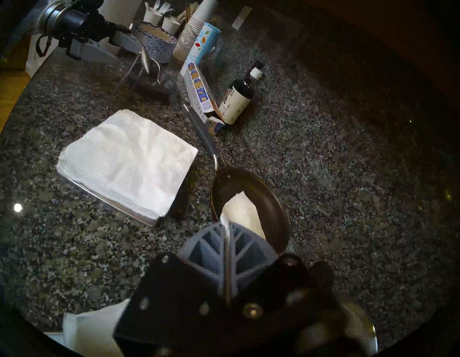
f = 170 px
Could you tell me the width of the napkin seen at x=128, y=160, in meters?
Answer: Measured across, the napkin seen at x=128, y=160 comes to 0.167 m.
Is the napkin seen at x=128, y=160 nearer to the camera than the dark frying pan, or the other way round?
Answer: Looking at the dark frying pan and the napkin seen at x=128, y=160, what sits nearer the lens is the napkin.
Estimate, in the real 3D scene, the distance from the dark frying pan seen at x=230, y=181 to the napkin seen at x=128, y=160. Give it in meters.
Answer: The dark frying pan seen at x=230, y=181 and the napkin seen at x=128, y=160 sit about 0.224 m from each other.
